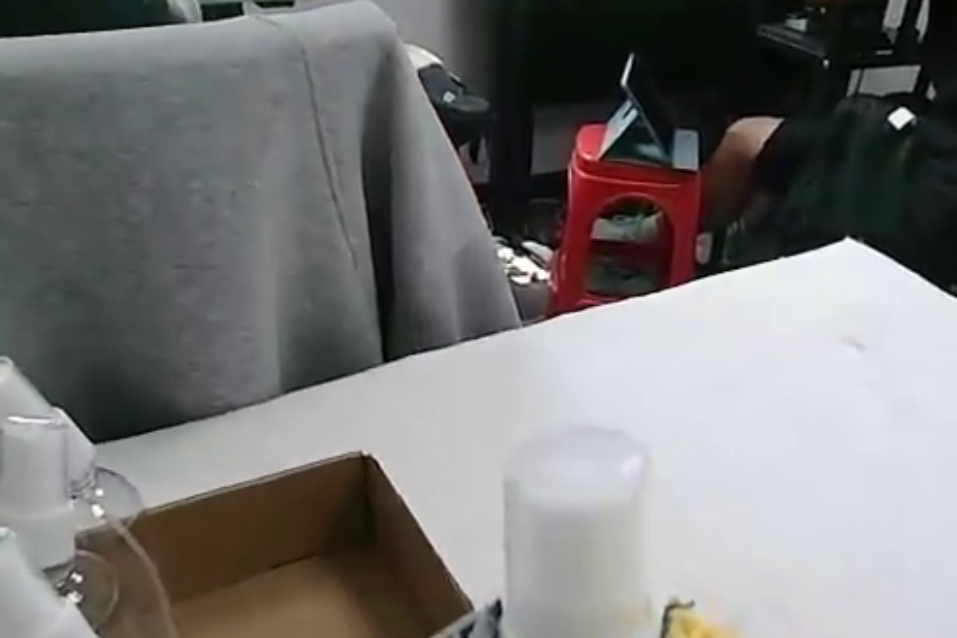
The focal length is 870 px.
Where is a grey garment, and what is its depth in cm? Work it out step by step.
Location: (231, 194)
Endpoints: (213, 24), (257, 402)
Apparent span = √((257 − 213)² + (402 − 24)²) = 381 px
Physical span ≈ 19.8 cm
Depth = focal length × physical span / apparent span = 870 × 19.8 / 381 = 45.2 cm
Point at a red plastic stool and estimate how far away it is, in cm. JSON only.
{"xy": [626, 227], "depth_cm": 178.1}
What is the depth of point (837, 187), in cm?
159.3
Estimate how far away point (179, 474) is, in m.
0.457
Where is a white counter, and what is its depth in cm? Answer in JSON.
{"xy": [909, 429], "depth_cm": 53.7}
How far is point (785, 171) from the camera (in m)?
1.691
